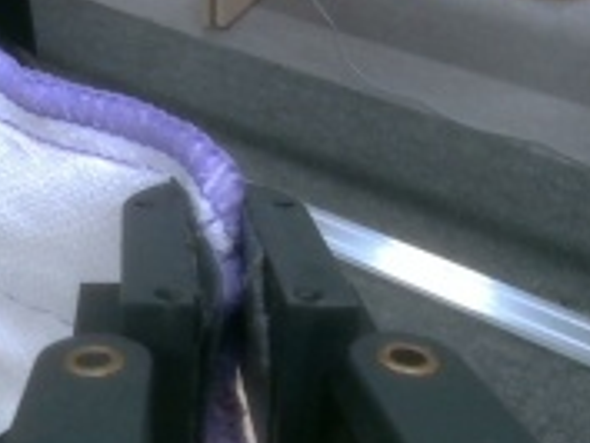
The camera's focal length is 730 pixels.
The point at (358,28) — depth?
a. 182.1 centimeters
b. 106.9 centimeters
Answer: a
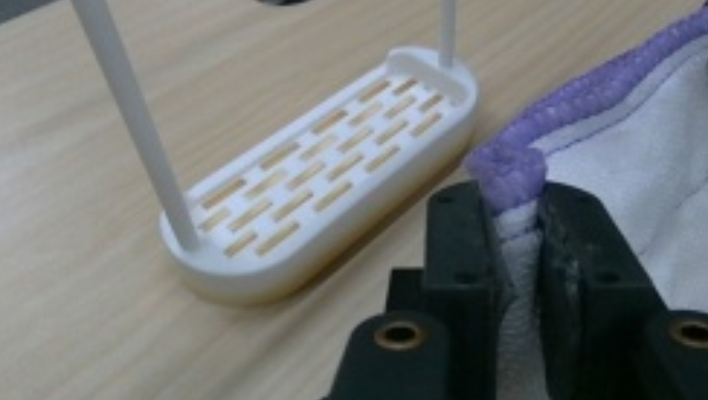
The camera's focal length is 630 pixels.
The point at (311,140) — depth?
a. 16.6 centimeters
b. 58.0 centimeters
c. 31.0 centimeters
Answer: c
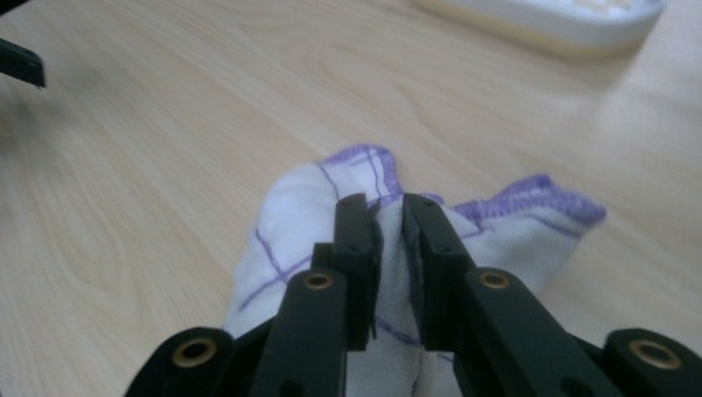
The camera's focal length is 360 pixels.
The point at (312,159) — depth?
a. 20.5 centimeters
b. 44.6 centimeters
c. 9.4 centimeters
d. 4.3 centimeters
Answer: a
